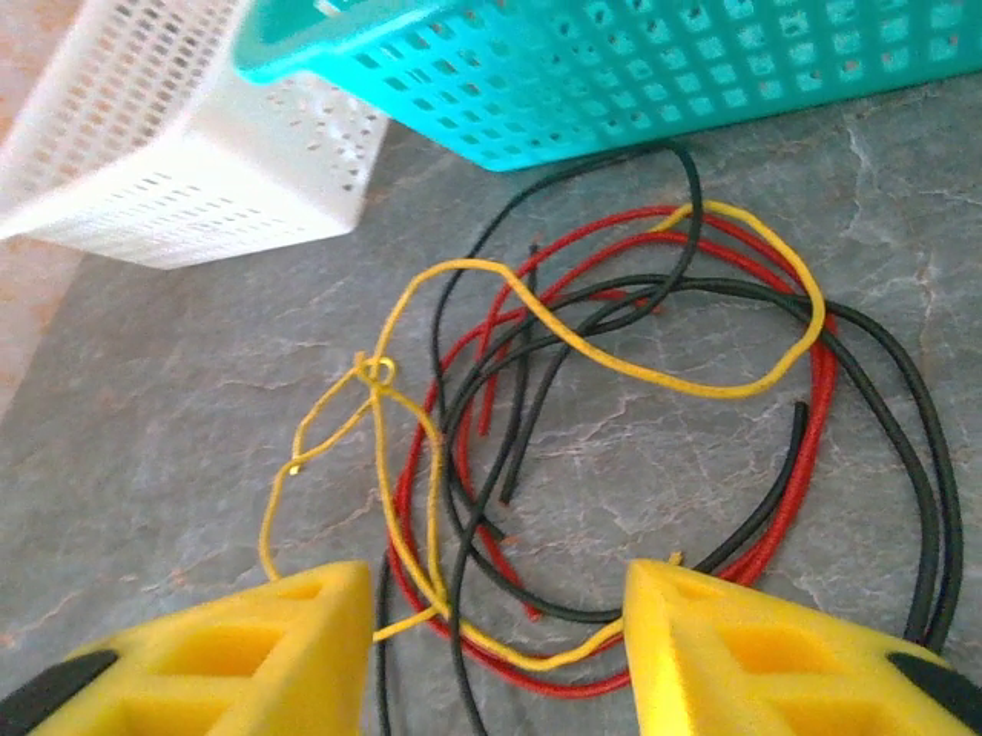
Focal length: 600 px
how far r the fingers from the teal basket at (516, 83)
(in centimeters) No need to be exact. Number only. 16
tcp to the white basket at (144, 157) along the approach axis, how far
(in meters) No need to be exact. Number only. 0.15
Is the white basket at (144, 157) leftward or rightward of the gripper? left
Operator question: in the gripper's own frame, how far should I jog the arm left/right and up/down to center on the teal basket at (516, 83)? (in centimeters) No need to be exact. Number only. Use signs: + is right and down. (1, -7)
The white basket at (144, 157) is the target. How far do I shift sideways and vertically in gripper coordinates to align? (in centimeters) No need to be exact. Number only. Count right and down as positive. (-12, -5)
